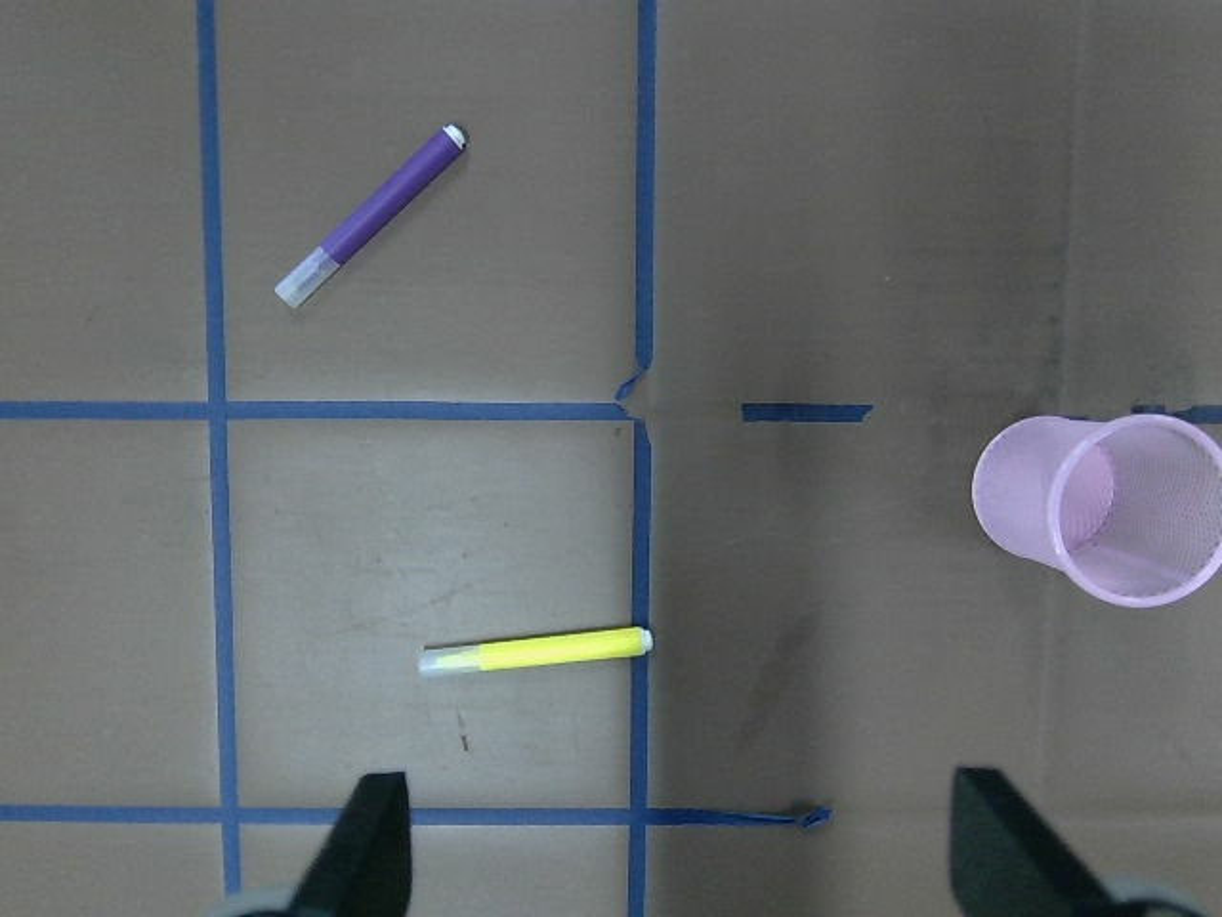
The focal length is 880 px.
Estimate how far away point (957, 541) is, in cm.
50.9
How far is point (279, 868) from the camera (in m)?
0.521
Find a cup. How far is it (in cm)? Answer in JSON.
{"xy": [1114, 501], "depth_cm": 49.8}
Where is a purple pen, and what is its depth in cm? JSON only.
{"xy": [447, 144], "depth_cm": 47.7}
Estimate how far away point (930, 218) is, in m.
0.493
